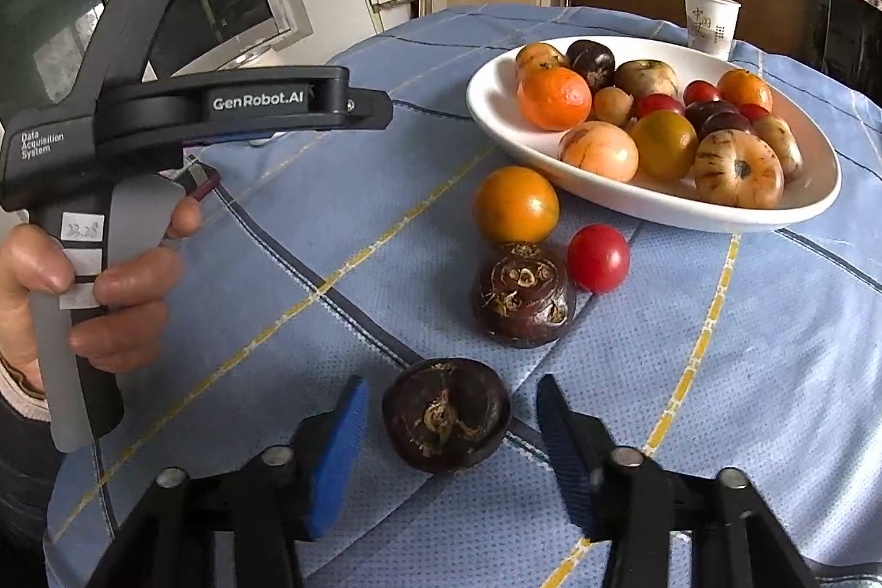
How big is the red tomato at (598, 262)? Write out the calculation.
Actual size: about 2.8 cm
Endpoints: (598, 223), (598, 294)
Size in pixels = 294 - 223 = 71 px
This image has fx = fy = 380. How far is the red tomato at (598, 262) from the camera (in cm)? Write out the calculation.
Distance from the camera = focal length * actual size / size in pixels = 380 * 2.8 / 71 = 15.0 cm
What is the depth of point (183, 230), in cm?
12.9
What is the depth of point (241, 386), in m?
0.153
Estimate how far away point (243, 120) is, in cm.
9.1
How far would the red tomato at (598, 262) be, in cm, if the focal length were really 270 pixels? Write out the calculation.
Distance from the camera = focal length * actual size / size in pixels = 270 * 2.8 / 71 = 10.6 cm
